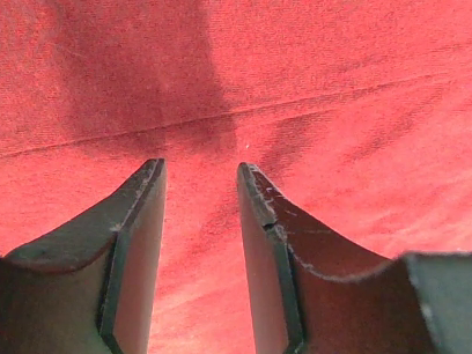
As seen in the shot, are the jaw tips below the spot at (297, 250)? No.
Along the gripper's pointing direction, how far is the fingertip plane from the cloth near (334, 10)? 0.027 m more.
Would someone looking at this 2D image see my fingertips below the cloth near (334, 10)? Yes.
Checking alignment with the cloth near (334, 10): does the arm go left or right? Pretty sure it's right.
